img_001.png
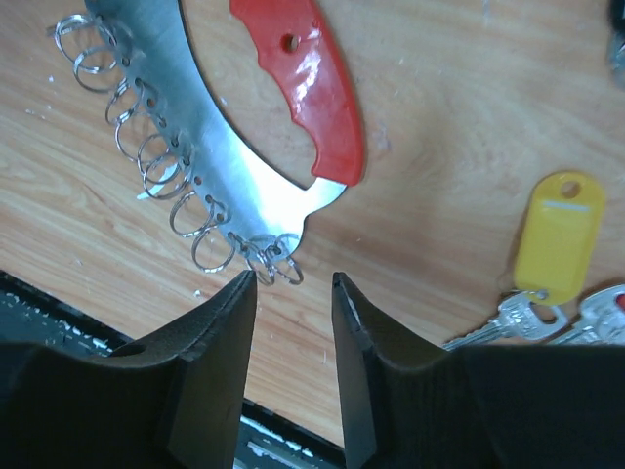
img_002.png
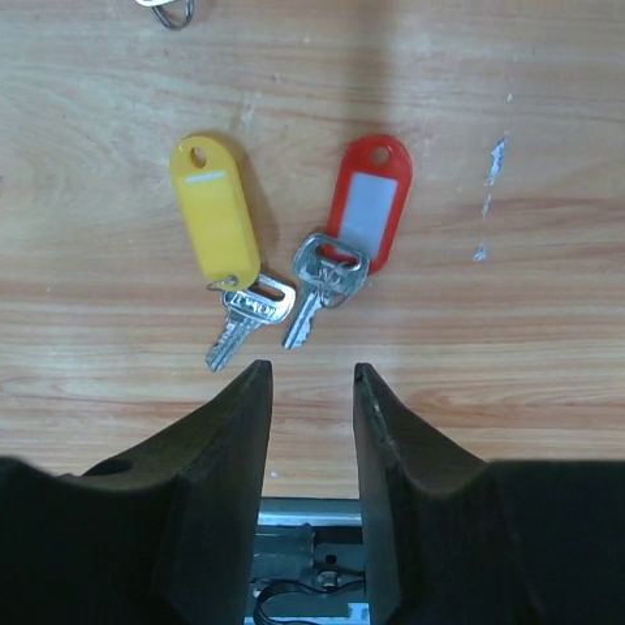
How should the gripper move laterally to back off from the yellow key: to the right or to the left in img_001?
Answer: left
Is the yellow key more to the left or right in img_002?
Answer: left
